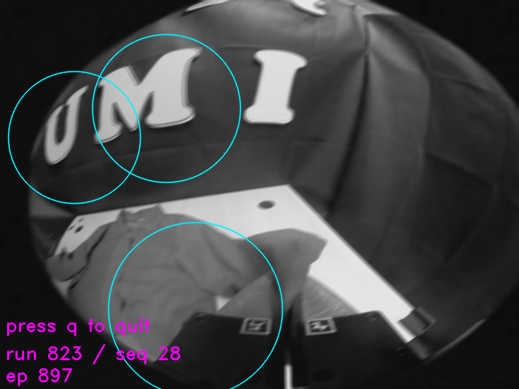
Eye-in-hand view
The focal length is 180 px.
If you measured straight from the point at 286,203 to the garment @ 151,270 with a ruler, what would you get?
480 millimetres
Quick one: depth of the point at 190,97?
398 millimetres
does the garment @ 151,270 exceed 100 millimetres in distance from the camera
yep
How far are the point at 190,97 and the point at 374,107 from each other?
663 millimetres
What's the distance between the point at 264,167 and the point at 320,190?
279 millimetres
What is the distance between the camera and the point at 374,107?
496 millimetres
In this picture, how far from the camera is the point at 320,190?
741 millimetres
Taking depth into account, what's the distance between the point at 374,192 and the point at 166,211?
791 millimetres
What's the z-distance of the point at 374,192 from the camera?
570 millimetres
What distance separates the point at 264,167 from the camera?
657 millimetres
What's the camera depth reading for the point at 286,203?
597 millimetres
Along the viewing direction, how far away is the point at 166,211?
571 millimetres
